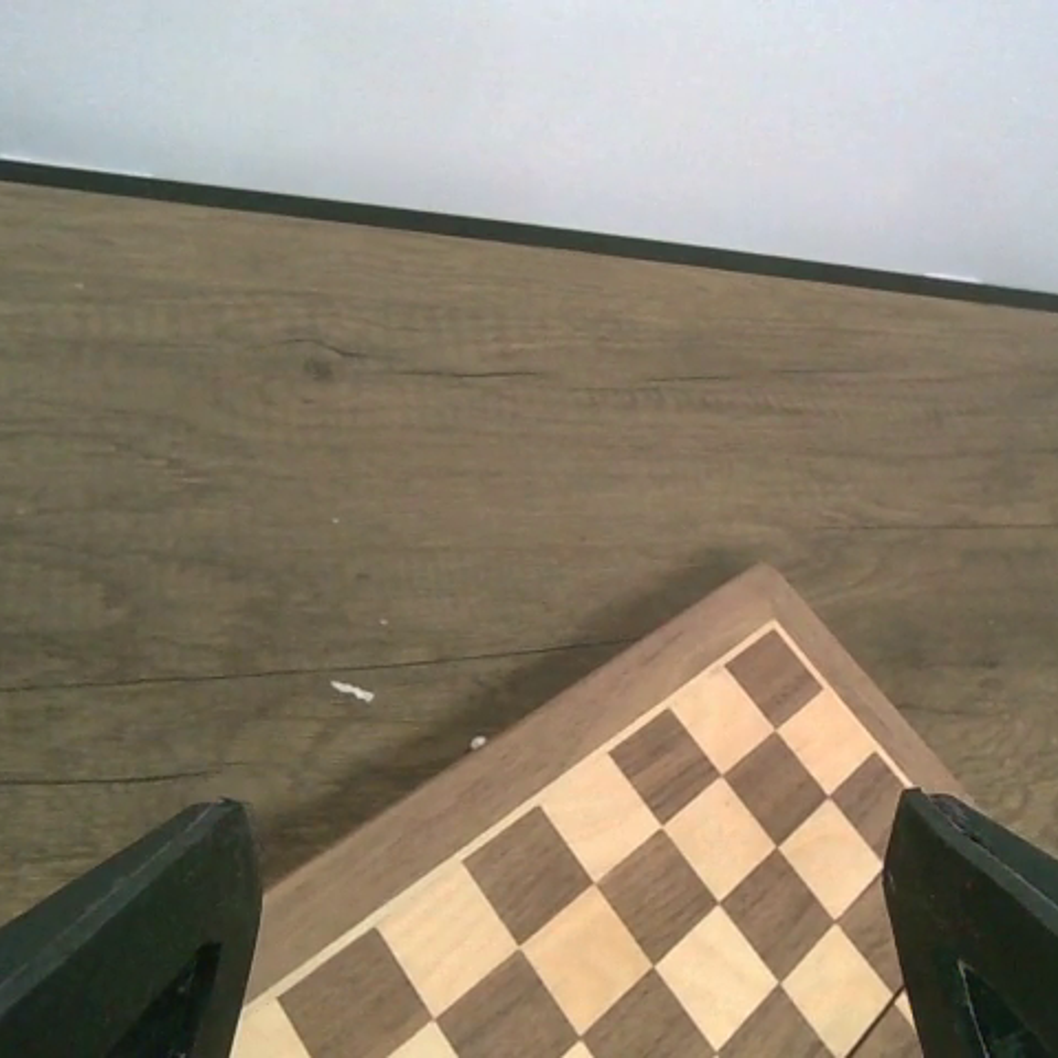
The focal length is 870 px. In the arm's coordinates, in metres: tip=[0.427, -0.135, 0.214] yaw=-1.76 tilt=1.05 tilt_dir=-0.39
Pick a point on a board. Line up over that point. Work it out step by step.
Board: at (640, 876)
Going straight down, the gripper lands at: (368, 1002)
Error right in the image ≈ 0.081 m
Error up in the image ≈ 0.037 m
Image right, in the arm's axes = (cos(yaw), sin(yaw)) = (cos(-1.76), sin(-1.76)) = (-0.188, -0.982)
Image up, in the arm's axes = (-sin(yaw), cos(yaw)) = (0.982, -0.188)
Move = error right × image right + error up × image up = 0.081 × (-0.188, -0.982) + 0.037 × (0.982, -0.188) = (0.021, -0.086) m
New position = tip + move = (0.427, -0.135) + (0.021, -0.086) = (0.448, -0.221) m
Distance to move = √(0.021² + (-0.086)²) = 0.089 m
Lined up to begin with (within 0.02 m)? 0.089 ≥ 0.02, so no
